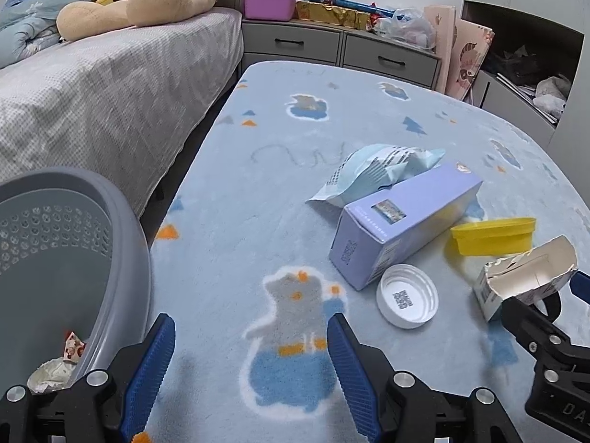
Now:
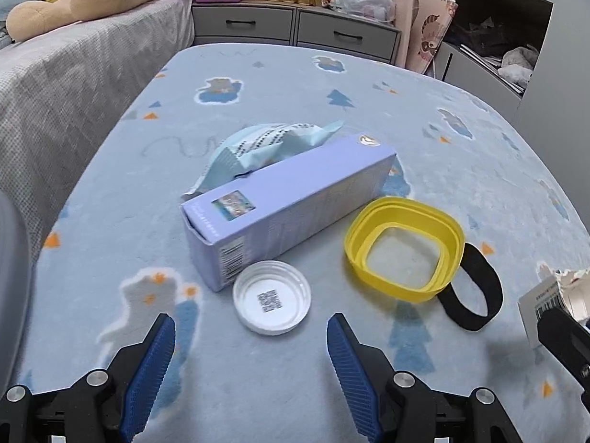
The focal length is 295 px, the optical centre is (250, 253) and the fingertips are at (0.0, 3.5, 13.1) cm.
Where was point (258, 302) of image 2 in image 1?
[394, 300]
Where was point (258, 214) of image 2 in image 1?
[410, 221]
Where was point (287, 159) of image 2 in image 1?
[412, 178]
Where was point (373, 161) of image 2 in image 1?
[470, 186]
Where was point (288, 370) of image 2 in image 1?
[423, 359]
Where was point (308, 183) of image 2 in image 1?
[434, 199]
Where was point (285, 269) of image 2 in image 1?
[414, 272]
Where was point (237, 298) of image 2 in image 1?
[383, 296]
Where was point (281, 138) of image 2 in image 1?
[407, 159]
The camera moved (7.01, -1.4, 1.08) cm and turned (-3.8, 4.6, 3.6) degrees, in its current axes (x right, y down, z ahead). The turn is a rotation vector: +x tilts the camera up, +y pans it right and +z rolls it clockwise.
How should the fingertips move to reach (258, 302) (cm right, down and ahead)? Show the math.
Match in image 1: (394, 300)
Lens distortion: too large to triangulate
Depth ~ 15.8 cm
Right of the camera = (x - centre x) * depth / focal length = (258 - 250) * 15.8 / 295 = 0.4 cm
Down from the camera = (y - centre y) * depth / focal length = (302 - 253) * 15.8 / 295 = 2.6 cm
Offset = (right, down, depth) - fingertips = (0.4, 2.6, 15.8) - (0.0, 3.5, 13.1) = (0.4, -0.9, 2.7) cm
Is that point where the fingertips would close? no
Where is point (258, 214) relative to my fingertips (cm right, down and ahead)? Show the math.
Match in image 1: (410, 221)
Lens distortion: too large to triangulate
Depth ~ 13.8 cm
Right of the camera = (x - centre x) * depth / focal length = (258 - 250) * 13.8 / 295 = 0.4 cm
Down from the camera = (y - centre y) * depth / focal length = (214 - 253) * 13.8 / 295 = -1.8 cm
Offset = (right, down, depth) - fingertips = (0.4, -1.8, 13.8) - (0.0, 3.5, 13.1) = (0.4, -5.3, 0.7) cm
Is that point where the fingertips would close? no
